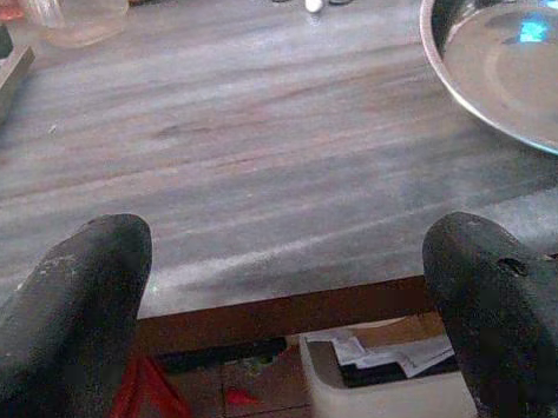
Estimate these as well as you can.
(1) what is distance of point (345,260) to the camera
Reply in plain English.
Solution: In this image, the depth of point (345,260) is roughly 17.4 cm.
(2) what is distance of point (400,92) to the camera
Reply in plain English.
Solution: In this image, the depth of point (400,92) is roughly 27.5 cm.
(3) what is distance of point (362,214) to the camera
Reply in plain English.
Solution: In this image, the depth of point (362,214) is roughly 19.0 cm.
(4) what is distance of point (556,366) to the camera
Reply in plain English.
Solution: In this image, the depth of point (556,366) is roughly 6.2 cm.
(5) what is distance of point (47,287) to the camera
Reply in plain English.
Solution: In this image, the depth of point (47,287) is roughly 6.7 cm.
